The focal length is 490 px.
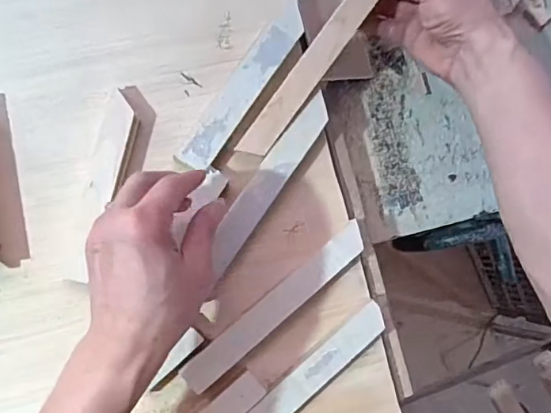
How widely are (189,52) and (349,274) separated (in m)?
0.268

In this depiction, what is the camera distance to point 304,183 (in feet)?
1.593

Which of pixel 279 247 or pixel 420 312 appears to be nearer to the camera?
pixel 279 247

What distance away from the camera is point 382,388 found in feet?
1.539

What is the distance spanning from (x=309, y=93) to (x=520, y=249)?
0.764ft

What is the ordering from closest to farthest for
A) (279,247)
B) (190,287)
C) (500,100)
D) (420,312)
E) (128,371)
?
1. (128,371)
2. (190,287)
3. (500,100)
4. (279,247)
5. (420,312)

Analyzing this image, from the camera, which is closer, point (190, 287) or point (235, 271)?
point (190, 287)

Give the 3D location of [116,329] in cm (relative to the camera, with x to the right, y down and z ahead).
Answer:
(-10.1, 7.9, 29.9)

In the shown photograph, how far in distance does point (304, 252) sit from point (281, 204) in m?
0.053

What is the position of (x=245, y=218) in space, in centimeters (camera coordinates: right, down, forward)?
(-2.9, 1.2, 45.4)

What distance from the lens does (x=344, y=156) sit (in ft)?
1.663

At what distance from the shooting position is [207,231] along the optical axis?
36.5cm

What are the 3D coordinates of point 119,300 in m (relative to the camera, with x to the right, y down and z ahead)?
(-0.100, 0.061, 0.304)

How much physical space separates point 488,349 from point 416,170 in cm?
107.0

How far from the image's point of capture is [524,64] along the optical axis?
1.392 ft

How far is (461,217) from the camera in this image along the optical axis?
55.3cm

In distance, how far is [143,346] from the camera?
29.7cm

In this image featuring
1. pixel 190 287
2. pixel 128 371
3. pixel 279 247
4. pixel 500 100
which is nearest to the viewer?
pixel 128 371

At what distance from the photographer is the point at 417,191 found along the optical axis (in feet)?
1.805

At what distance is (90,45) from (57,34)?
3.3 centimetres

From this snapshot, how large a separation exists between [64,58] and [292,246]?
28.0 cm

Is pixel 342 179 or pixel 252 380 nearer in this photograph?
pixel 252 380

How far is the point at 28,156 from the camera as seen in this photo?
43.5cm
